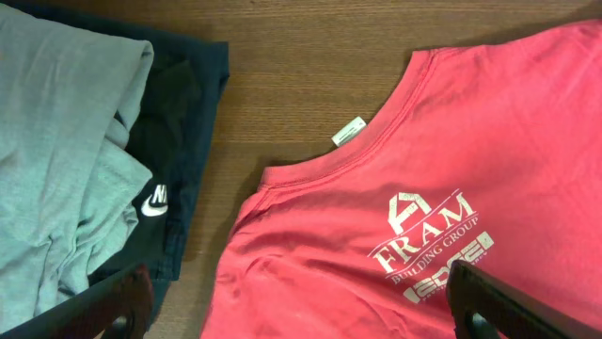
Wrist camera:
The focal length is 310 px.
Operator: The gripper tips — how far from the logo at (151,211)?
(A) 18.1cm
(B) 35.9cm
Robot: A
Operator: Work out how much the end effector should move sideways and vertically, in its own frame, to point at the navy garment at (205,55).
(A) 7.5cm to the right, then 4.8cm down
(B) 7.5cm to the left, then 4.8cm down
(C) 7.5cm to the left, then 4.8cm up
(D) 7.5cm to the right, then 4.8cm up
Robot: C
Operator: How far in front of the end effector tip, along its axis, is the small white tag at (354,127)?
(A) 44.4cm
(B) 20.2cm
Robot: B
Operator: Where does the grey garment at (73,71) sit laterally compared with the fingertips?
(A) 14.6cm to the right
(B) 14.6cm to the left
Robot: B
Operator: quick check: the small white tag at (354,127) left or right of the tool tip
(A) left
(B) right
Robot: B
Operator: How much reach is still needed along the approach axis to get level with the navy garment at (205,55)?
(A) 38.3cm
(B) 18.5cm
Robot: B
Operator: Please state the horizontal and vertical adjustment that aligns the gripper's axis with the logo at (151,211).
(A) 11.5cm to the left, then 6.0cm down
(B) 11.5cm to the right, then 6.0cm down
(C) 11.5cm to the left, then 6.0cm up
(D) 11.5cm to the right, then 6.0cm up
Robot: A
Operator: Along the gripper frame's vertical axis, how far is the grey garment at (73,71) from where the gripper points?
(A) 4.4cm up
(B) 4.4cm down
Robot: A
